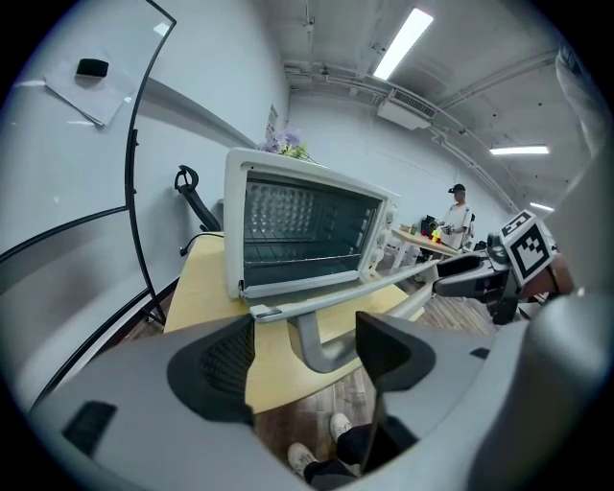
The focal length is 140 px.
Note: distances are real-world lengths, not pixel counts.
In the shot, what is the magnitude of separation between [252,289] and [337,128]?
11.326ft

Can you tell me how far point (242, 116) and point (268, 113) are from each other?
0.805m

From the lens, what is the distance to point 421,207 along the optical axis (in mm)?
2979

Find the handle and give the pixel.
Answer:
(322, 351)

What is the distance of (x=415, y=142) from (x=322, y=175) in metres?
4.039

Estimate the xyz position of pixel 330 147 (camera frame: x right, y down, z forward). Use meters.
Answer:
(0.513, -2.022, 2.680)

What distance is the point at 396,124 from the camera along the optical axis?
235.6 cm

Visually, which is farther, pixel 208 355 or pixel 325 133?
pixel 325 133

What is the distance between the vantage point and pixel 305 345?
0.078 m

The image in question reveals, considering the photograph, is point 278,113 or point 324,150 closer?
point 278,113

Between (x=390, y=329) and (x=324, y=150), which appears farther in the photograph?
(x=324, y=150)

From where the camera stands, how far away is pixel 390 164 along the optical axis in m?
2.709

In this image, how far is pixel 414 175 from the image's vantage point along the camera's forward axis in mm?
2733

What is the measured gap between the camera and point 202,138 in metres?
0.951

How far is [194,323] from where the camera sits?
196 millimetres

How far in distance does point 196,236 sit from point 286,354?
534mm

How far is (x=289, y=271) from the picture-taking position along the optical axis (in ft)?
1.005

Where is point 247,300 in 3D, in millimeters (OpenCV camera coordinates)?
(-119, 118, 275)
